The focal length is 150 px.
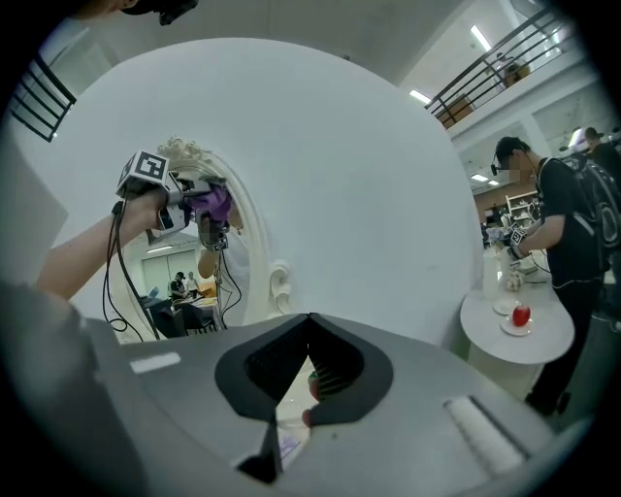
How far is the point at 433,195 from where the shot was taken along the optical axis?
558 mm

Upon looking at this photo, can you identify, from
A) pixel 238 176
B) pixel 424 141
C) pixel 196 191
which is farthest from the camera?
pixel 424 141

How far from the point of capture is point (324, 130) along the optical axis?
439mm

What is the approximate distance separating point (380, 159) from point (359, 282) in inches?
18.29

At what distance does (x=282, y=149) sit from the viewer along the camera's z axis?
1.284ft

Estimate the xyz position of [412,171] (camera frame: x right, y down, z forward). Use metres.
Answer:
(0.451, -0.326, 0.535)

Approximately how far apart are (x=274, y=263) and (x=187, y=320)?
90.81 inches

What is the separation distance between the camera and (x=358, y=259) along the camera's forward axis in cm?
42.6

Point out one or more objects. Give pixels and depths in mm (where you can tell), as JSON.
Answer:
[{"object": "cloth", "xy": [215, 201], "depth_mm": 316}, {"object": "mirror", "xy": [199, 292]}]

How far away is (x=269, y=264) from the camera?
1.141ft

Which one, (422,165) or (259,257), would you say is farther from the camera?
(422,165)

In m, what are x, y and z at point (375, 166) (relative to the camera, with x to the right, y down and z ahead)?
(0.234, -0.286, 0.475)

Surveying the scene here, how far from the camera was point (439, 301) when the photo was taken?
538mm

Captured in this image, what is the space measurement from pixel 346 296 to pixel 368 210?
0.908 ft

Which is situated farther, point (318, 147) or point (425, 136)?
point (425, 136)

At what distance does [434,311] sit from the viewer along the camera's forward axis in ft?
1.734

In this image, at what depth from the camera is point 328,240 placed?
0.406m

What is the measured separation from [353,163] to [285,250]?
0.367 metres
